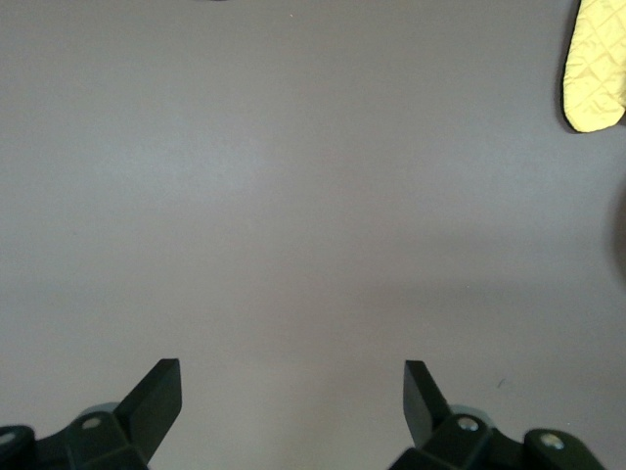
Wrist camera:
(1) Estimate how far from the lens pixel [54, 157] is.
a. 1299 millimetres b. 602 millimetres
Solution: b.
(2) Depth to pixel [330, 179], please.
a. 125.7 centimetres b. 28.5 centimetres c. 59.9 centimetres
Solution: c.
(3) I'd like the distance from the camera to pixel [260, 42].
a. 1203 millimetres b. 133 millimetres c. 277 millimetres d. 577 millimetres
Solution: d.
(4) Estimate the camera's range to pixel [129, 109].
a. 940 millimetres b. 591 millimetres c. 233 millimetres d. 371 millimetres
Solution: b.
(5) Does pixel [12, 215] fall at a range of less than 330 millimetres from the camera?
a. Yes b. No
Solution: b.
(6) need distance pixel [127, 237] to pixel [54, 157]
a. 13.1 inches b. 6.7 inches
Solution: b.
